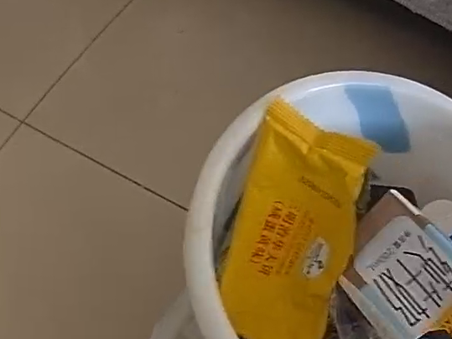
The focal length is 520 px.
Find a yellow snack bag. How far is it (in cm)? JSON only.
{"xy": [291, 250], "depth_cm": 23.2}
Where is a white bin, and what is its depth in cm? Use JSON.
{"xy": [439, 151], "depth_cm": 27.9}
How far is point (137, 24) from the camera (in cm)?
68.9
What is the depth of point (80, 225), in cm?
55.6
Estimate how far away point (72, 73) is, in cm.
64.7
